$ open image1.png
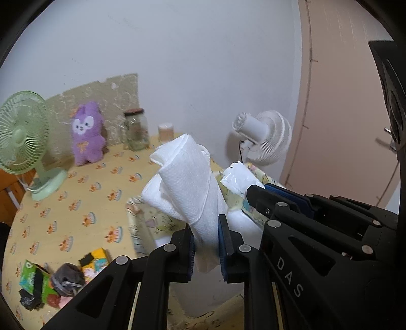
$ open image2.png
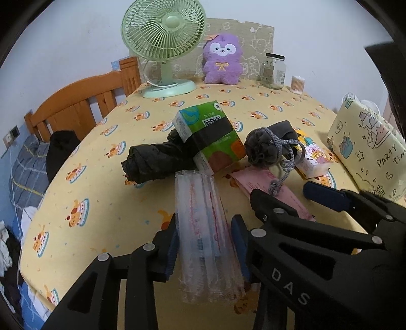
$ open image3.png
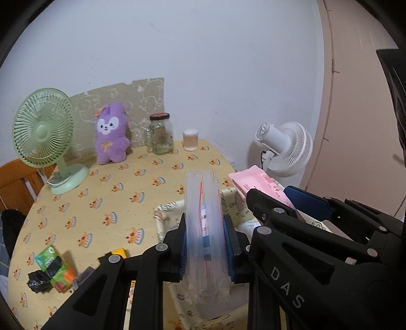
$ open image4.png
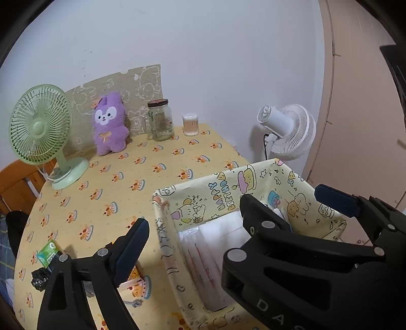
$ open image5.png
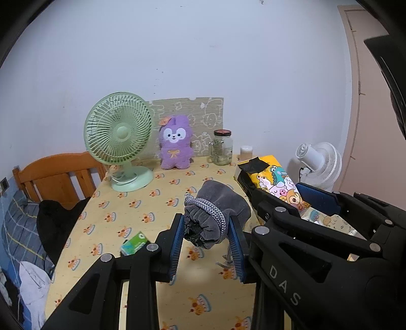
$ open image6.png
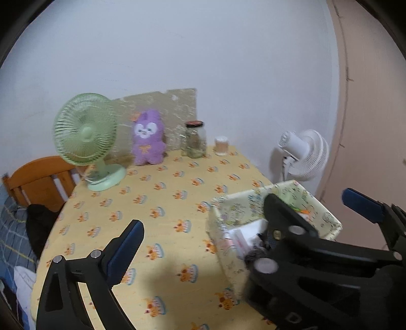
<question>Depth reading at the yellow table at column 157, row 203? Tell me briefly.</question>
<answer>40.1 centimeters or so.</answer>
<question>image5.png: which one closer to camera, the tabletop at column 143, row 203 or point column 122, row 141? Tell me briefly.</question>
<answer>Looks like point column 122, row 141.</answer>
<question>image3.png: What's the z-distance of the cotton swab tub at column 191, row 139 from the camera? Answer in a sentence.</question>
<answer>It's 55.4 centimeters away.</answer>
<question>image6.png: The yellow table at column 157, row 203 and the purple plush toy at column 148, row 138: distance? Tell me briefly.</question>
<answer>28.1 centimeters or so.</answer>
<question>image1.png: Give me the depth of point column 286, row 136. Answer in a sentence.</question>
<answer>I'd estimate 59.8 centimeters.</answer>
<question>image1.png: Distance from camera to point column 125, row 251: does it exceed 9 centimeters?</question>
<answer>yes</answer>
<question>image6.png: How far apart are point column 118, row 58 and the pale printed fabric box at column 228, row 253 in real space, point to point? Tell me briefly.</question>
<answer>Just about 74.6 centimeters.</answer>
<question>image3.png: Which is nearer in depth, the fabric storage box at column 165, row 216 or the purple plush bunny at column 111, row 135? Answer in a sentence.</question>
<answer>That's the fabric storage box.</answer>
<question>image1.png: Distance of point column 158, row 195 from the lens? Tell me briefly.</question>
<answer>Estimated at 8.4 centimeters.</answer>
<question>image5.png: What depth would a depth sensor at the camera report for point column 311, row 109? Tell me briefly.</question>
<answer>71.2 centimeters.</answer>
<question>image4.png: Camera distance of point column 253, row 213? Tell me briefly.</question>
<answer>9.3 centimeters.</answer>
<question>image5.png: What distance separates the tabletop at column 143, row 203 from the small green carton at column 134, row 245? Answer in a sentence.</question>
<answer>They're about 20.9 centimeters apart.</answer>
